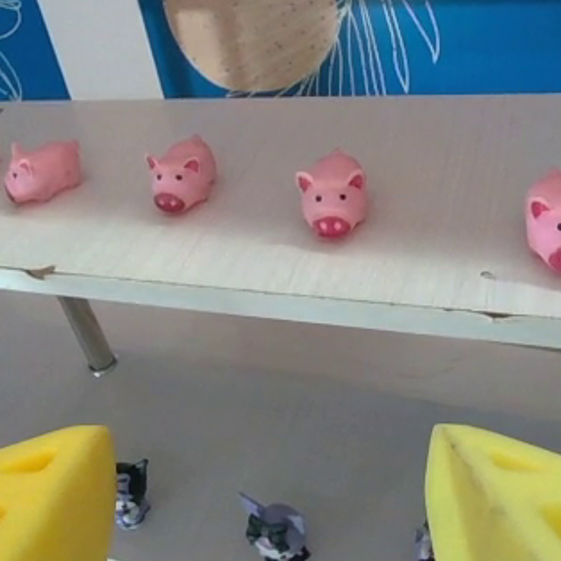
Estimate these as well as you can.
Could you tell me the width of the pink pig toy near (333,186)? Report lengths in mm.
33 millimeters.
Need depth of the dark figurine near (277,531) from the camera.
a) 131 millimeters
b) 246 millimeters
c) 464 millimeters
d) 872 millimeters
c
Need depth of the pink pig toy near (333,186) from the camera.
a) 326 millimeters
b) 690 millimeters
a
